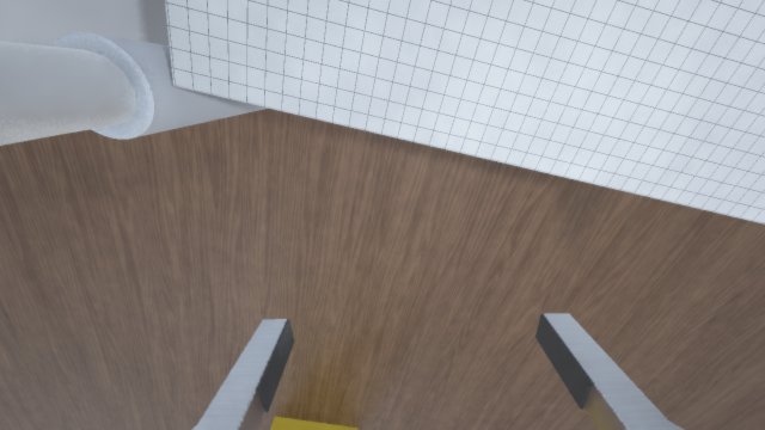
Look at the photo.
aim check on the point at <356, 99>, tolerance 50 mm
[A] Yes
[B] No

[B]

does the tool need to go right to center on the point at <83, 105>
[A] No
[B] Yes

[A]

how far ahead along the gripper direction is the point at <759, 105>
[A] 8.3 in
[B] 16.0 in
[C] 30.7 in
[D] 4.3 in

[A]

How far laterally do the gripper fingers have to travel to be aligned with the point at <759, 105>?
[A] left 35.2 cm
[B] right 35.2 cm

[B]

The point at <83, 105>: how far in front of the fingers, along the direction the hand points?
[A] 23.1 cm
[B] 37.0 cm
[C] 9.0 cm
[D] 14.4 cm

[D]

